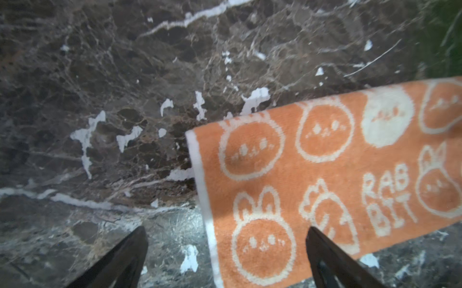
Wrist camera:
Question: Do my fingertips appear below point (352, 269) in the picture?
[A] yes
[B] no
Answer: [B]

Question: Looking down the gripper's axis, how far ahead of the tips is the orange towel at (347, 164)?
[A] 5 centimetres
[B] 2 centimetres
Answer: [A]

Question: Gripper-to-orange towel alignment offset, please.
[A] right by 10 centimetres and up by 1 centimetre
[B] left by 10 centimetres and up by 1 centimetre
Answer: [A]

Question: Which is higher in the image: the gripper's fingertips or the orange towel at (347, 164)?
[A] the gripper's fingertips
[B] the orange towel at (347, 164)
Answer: [B]

